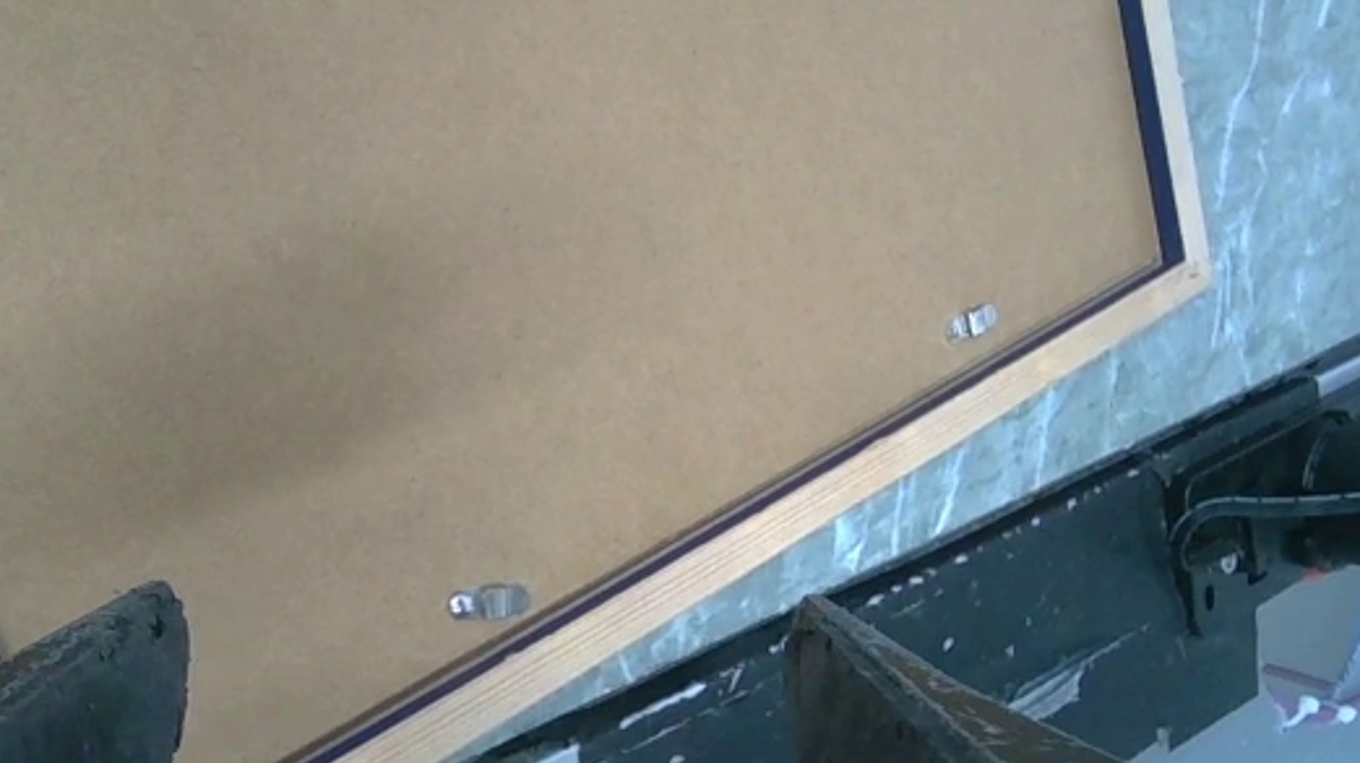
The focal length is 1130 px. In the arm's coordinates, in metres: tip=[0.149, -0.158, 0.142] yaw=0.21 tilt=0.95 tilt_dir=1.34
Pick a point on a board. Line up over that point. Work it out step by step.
Board: at (345, 235)
Going straight down, the gripper lands at: (220, 519)
Offset right in the image ≈ 0.030 m
Offset up in the image ≈ 0.068 m
Image right, in the arm's axes = (cos(yaw), sin(yaw)) = (cos(0.21), sin(0.21)) = (0.978, 0.208)
Image up, in the arm's axes = (-sin(yaw), cos(yaw)) = (-0.208, 0.978)
Move = offset right * image right + offset up * image up = 0.030 * (0.978, 0.208) + 0.068 * (-0.208, 0.978) = (0.015, 0.073) m
Goal = tip + move = (0.149, -0.158) + (0.015, 0.073) = (0.164, -0.085) m
Length of the move = sqrt(0.015^2 + 0.073^2) = 0.075 m
Lined up already (within 0.02 m)? 0.075 >= 0.02, so no
